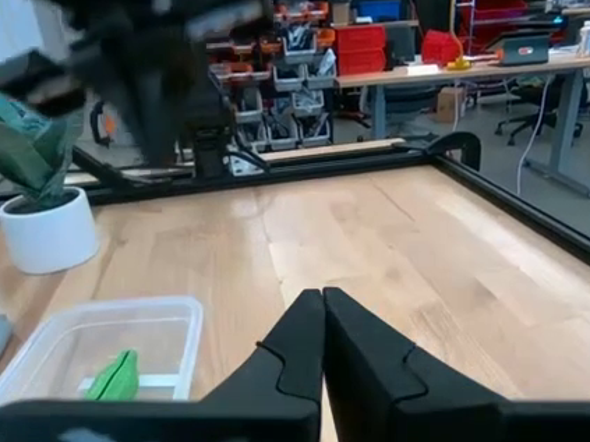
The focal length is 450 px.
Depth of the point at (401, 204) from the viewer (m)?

0.62

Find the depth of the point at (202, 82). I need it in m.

0.29

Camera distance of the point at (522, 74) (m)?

2.28

